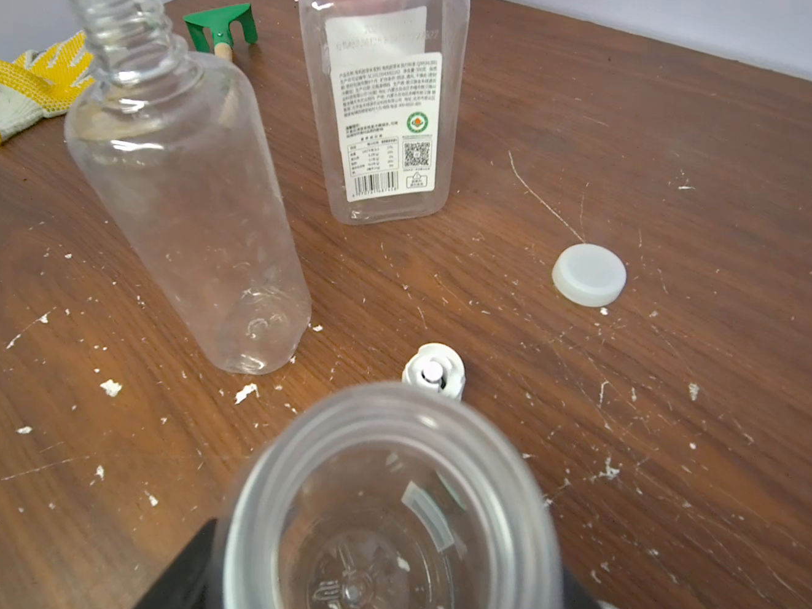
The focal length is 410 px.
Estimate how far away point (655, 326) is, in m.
0.251
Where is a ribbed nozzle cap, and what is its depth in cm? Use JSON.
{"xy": [433, 372], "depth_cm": 21.9}
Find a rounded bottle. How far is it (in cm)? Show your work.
Pixel: (184, 203)
Endpoints: (111, 216), (262, 122)
Size in the image = sqrt((262 - 111)^2 + (216 - 122)^2) = 178 px
Physical size ≈ 7.0 cm
Distance = focal length * physical size / size in the image = 410 * 7.0 / 178 = 16.1 cm
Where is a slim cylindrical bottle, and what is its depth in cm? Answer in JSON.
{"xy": [390, 529], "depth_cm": 7.9}
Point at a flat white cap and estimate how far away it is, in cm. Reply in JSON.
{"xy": [589, 274], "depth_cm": 26.6}
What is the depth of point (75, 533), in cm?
20.7
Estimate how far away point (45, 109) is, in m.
0.426
